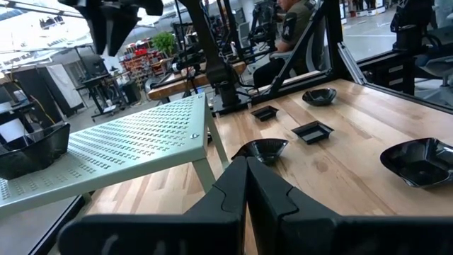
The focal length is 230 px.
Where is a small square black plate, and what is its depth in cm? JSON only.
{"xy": [265, 113], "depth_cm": 70.3}
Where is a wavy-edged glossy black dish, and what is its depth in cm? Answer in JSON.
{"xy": [32, 151], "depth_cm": 32.0}
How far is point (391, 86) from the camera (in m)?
0.761
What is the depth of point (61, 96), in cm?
378.1
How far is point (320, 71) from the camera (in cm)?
82.6
